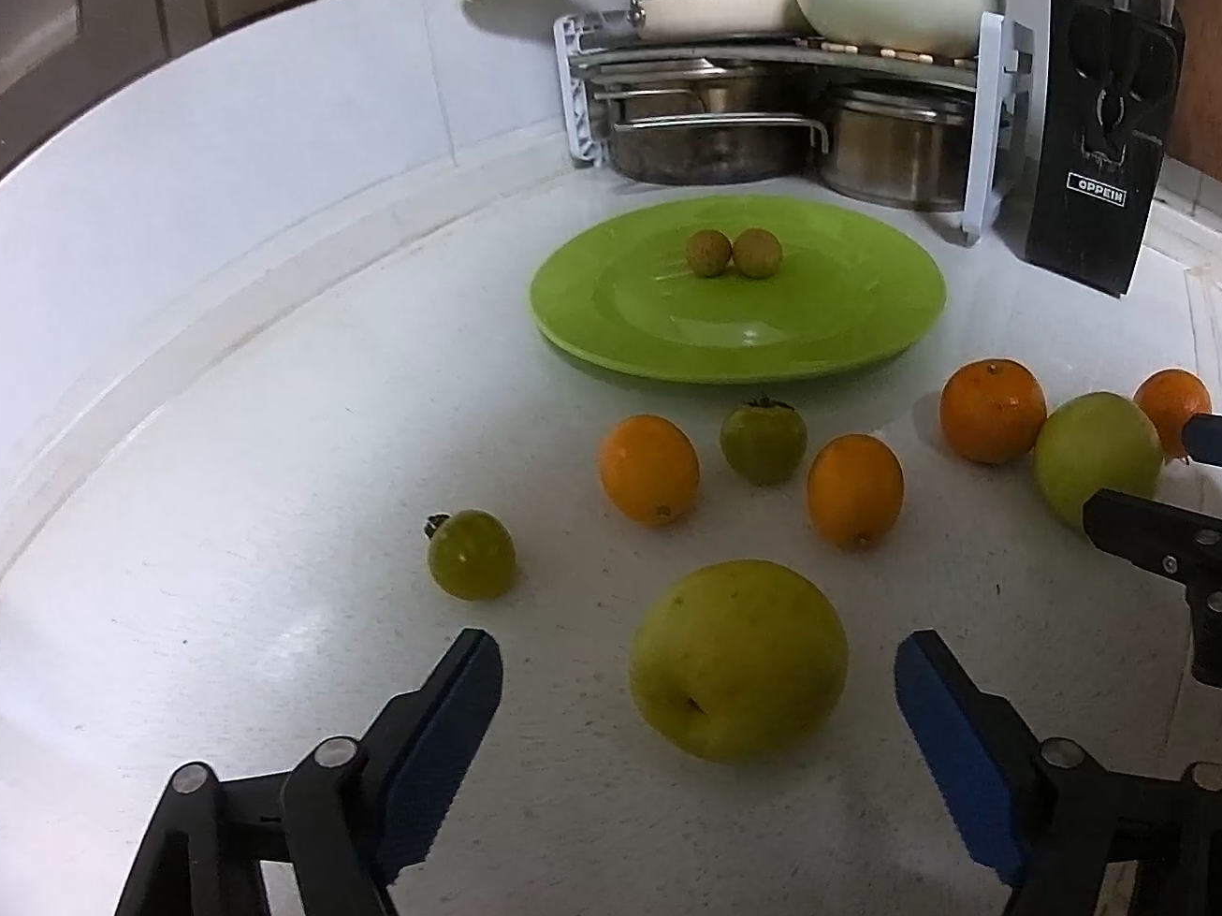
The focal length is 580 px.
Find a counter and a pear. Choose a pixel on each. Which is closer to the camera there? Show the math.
Counter: pixel (238, 596), depth ≈ 17.7 cm
Pear: pixel (738, 659), depth ≈ 11.0 cm
Compare the depths: 11.0 < 17.7
Answer: pear
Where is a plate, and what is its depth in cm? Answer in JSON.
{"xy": [855, 320], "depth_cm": 26.4}
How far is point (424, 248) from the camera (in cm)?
41.0
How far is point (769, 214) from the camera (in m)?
0.35
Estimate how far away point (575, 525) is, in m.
0.20
